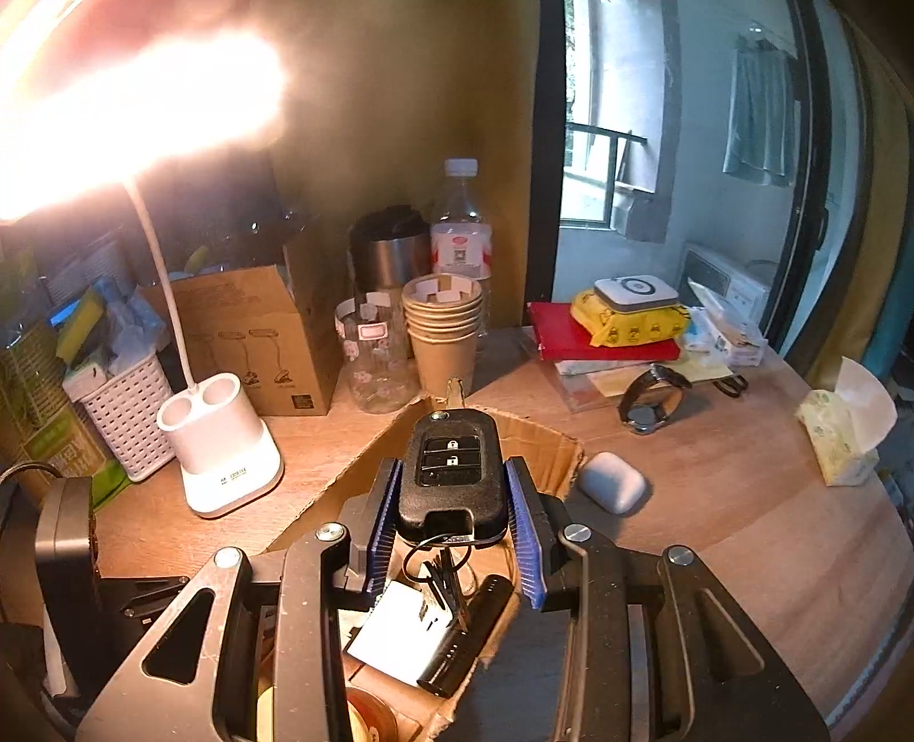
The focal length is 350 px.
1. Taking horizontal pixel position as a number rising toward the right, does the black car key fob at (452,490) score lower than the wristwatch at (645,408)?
Yes.
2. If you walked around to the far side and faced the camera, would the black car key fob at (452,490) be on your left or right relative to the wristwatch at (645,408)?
Right.
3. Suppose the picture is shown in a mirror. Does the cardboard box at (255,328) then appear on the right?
Yes.
